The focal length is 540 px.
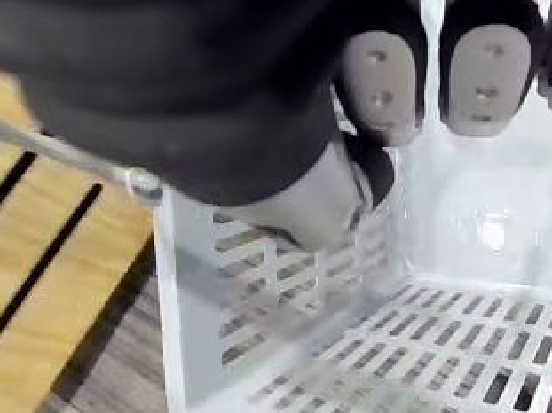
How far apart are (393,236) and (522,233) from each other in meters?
0.095

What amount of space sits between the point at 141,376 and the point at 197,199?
804 mm

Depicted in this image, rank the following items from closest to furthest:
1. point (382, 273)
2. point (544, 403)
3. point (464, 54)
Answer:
point (464, 54)
point (544, 403)
point (382, 273)

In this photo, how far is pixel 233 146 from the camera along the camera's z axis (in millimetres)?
72

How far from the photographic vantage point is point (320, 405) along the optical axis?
27.8cm

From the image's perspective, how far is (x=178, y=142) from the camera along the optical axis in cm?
7.1

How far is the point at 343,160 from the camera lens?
101mm

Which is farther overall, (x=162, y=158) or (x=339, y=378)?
(x=339, y=378)

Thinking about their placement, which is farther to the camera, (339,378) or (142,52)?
(339,378)

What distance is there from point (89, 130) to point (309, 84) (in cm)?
2.8

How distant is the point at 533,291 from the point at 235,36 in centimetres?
35.4

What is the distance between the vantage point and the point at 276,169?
0.081 meters

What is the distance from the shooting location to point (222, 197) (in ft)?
0.283

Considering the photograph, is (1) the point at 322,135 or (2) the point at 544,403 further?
(2) the point at 544,403

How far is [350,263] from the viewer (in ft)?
1.153

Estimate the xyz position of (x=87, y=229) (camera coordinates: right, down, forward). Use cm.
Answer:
(-22.4, 2.5, 71.7)

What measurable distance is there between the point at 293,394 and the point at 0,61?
253 millimetres

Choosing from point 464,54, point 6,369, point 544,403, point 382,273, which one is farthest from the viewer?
point 6,369

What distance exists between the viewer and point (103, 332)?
890 millimetres

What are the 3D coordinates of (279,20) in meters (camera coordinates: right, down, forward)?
(0.000, -0.021, 0.060)

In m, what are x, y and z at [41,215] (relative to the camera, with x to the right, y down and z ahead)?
(-0.251, 0.007, 0.651)

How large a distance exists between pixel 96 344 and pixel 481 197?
686 millimetres

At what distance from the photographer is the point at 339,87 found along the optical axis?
0.315ft
